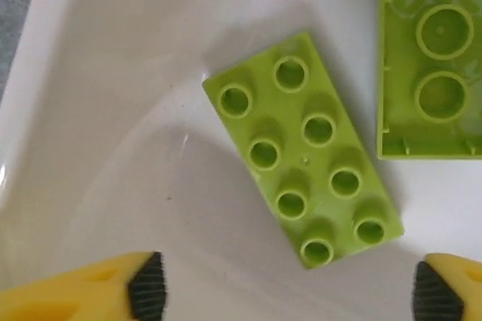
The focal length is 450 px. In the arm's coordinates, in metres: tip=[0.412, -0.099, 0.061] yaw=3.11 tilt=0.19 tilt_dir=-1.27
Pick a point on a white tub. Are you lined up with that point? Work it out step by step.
White tub: pixel (94, 60)
Spot straight below the gripper: (297, 203)
Error right in the image ≈ -0.061 m
Error up in the image ≈ 0.038 m
Image right, in the arm's axes = (cos(yaw), sin(yaw)) = (cos(3.11), sin(3.11)) = (-1.000, 0.032)
Image up, in the arm's axes = (-sin(yaw), cos(yaw)) = (-0.032, -1.000)
Move = error right × image right + error up × image up = -0.061 × (-1.000, 0.032) + 0.038 × (-0.032, -1.000) = (0.060, -0.040) m
Goal = tip + move = (0.412, -0.099) + (0.060, -0.040) = (0.472, -0.139) m
Distance to move = √(0.060² + (-0.040)²) = 0.072 m
Lined up (within 0.02 m)? 0.072 ≥ 0.02, so no
